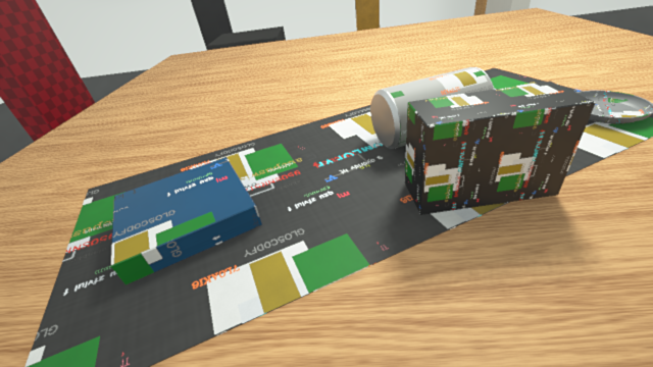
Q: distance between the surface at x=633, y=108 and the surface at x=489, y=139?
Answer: Approx. 27.5 cm.
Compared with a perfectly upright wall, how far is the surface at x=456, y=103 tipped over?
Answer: Approx. 90 degrees.
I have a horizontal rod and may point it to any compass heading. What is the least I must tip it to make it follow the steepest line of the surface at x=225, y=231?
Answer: Approx. 90 degrees.
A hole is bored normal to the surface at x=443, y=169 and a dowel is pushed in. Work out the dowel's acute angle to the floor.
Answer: Approx. 0 degrees.
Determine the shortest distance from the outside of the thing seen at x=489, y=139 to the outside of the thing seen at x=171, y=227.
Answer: Approx. 13.6 cm.
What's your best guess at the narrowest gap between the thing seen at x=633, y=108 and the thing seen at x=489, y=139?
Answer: Approx. 12.0 cm.
